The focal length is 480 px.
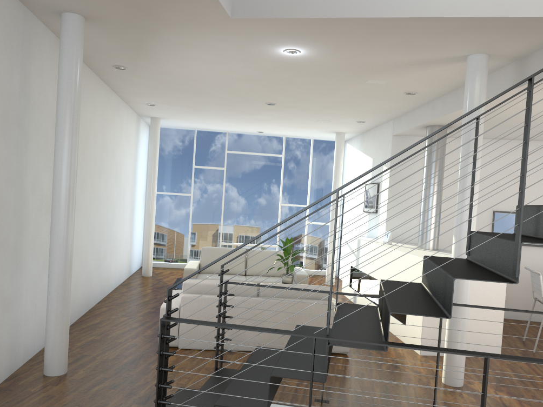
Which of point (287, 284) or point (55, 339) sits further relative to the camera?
point (287, 284)

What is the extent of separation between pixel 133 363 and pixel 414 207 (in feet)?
13.1

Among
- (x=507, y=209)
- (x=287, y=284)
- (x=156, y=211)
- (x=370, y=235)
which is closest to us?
(x=287, y=284)

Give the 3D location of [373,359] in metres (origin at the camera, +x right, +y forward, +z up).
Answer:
(0.85, 3.96, -1.30)

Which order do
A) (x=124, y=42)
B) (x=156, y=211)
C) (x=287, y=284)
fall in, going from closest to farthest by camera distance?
(x=124, y=42) → (x=287, y=284) → (x=156, y=211)

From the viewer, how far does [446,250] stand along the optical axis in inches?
208

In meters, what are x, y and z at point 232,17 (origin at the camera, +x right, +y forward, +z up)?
(-0.25, 3.07, 1.18)

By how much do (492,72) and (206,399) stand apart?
3.26m

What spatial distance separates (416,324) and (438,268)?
2.17 meters

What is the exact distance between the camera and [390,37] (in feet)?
10.6

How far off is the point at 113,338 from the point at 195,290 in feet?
2.79

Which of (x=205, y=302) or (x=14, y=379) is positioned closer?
(x=14, y=379)

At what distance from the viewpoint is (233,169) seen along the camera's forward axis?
8.41 meters

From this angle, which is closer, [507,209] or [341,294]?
[341,294]

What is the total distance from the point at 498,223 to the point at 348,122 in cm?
233

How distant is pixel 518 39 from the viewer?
10.3 feet

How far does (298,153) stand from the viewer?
8.53 meters

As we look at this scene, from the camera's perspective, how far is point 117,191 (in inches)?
236

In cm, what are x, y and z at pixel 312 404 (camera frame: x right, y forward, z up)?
(26, 299, -127)

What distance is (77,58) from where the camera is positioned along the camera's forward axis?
3.19 m

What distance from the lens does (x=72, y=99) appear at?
3.18 m

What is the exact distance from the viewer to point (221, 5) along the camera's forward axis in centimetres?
288

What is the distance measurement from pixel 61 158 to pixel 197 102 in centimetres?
291
